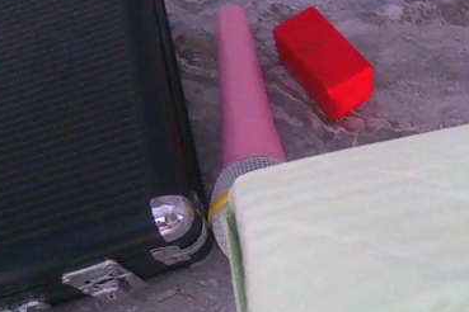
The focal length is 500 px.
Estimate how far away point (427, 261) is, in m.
0.06
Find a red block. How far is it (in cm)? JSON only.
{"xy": [324, 58], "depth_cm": 28.1}
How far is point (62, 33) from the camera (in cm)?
26.4
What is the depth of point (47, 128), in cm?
24.0
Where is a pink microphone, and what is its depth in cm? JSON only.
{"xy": [243, 89], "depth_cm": 28.0}
